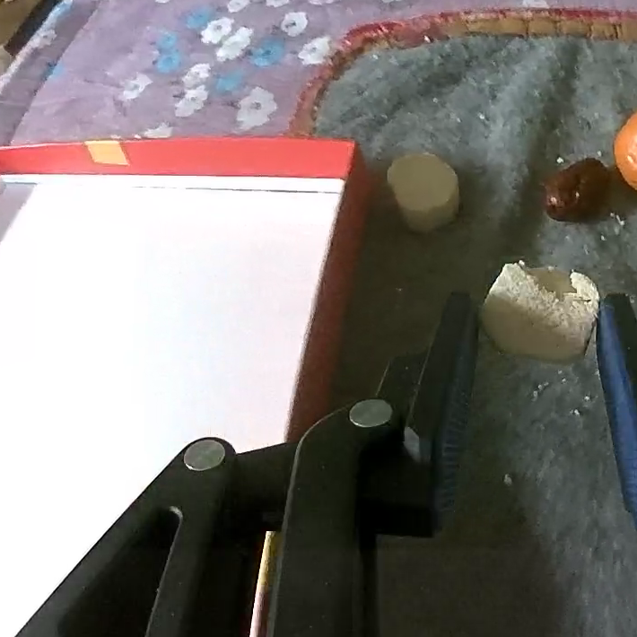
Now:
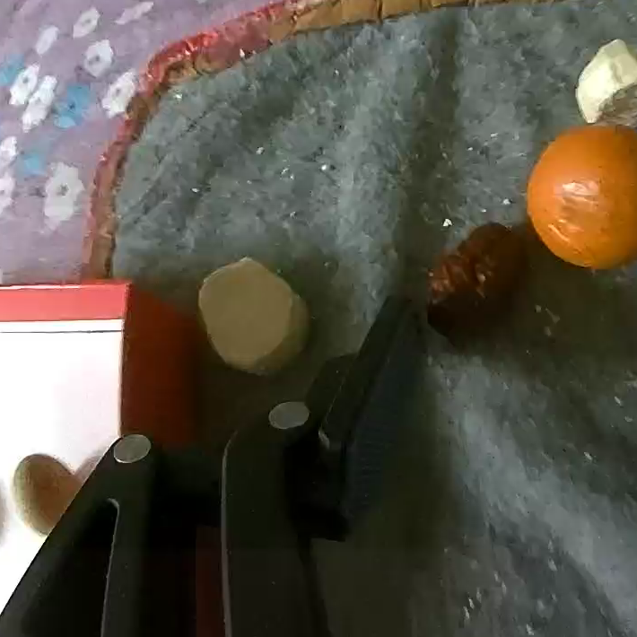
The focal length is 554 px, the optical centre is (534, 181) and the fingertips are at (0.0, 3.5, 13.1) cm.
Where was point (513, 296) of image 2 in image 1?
[597, 204]
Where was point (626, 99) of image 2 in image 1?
out of view
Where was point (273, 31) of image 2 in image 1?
[450, 30]
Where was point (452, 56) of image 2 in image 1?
[573, 67]
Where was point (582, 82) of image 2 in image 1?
out of view
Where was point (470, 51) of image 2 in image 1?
[585, 65]
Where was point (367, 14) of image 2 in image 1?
[518, 31]
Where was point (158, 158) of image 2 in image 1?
[357, 92]
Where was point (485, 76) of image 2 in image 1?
[593, 81]
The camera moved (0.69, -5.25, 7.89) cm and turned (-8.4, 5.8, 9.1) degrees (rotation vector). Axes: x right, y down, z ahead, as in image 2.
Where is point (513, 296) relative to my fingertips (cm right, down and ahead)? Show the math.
Match in image 1: (597, 204)
Lens distortion: small
Corrected for the turn = (597, 204) rotated by (8.4, -5.8, -9.1) degrees = (537, 117)
Shift in y = 117 − 296 = -179 px
Pixels from centre = 117 − 181 = -64 px
Depth = (focal length × move down − pixels from centre × move ahead) / shift = (554 × (-5.25) − (-64) × 7.89) / (-179) = (-2908.5 − (-504.96)) / (-179) = -2403.54 / (-179) = 13.4 cm
Right of the camera = (x − centre x) × depth / focal length = (513 − 534) × 13.4 / 554 = -0.5 cm
Down from the camera = (y − centre y) × depth / focal length = (296 − 181) × 13.4 / 554 = 2.8 cm
Offset = (right, down, depth) − fingertips = (-0.5, 2.8, 13.4) − (0.0, 3.5, 13.1) = (-0.5, -0.7, 0.3) cm
Between the fingers? maybe
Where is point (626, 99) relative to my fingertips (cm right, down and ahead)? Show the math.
Match in image 1: out of view, so can't triangulate
Depth by eye ≈ 14.8 cm
Right of the camera = (x − centre x) × depth / focal length = (626 − 534) × 14.8 / 554 = 2.5 cm
Down from the camera = (y − centre y) × depth / focal length = (99 − 181) × 14.8 / 554 = -2.2 cm
Offset = (right, down, depth) − fingertips = (2.5, -2.2, 14.8) − (0.0, 3.5, 13.1) = (2.5, -5.7, 1.7) cm
Between the fingers? no
